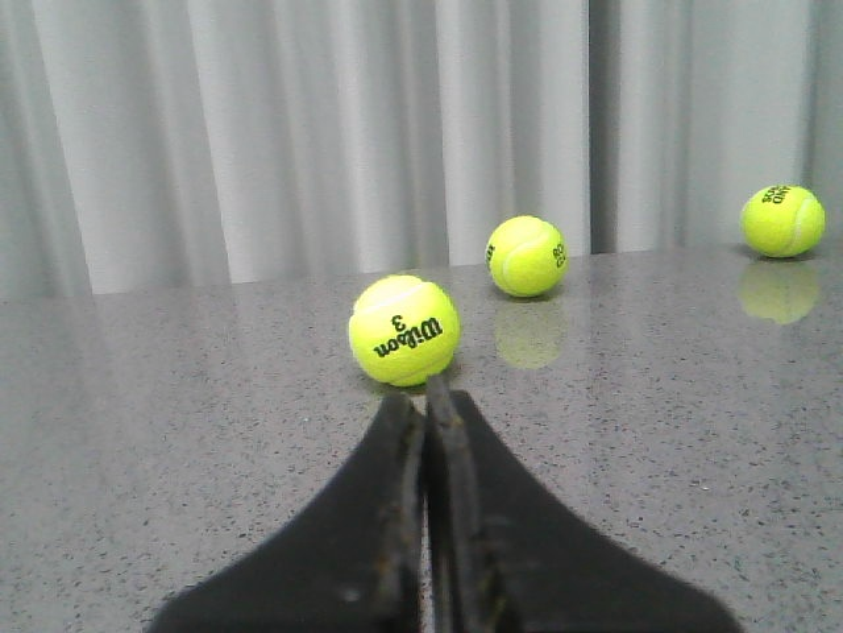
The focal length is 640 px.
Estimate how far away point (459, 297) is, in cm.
57.3
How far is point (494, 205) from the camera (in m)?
0.664
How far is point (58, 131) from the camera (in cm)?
62.0
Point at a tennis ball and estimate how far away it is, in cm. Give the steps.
Pixel: (405, 319)
Opposite edges: (352, 313), (455, 348)
Apparent span = √((455 - 352)² + (348 - 313)²) = 109 px
Actual span ≈ 6.5 cm
Depth = focal length · actual span / apparent span = 640 · 6.5 / 109 = 38.2 cm
